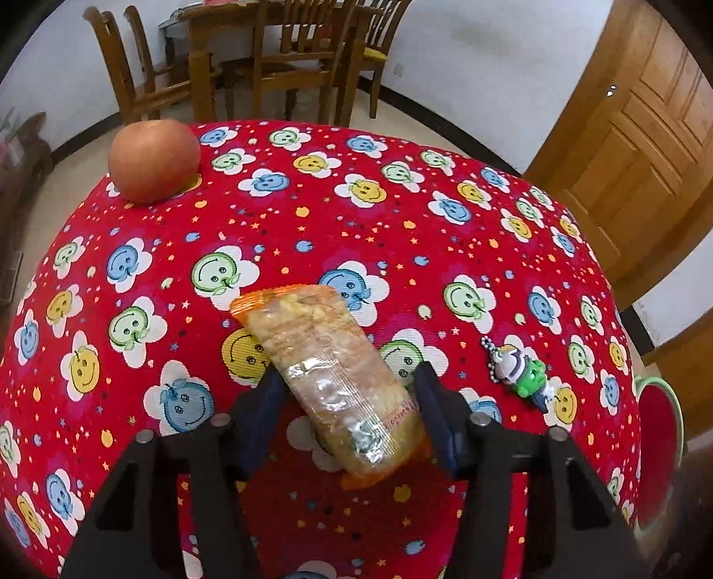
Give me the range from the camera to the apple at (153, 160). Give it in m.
0.135 m

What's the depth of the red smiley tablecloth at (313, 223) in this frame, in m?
0.171 m

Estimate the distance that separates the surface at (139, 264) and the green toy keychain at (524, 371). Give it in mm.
230 mm

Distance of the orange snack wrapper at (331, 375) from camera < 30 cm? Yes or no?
yes

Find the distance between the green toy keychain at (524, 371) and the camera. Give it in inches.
4.8 in

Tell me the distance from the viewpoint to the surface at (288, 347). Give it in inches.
4.2 in

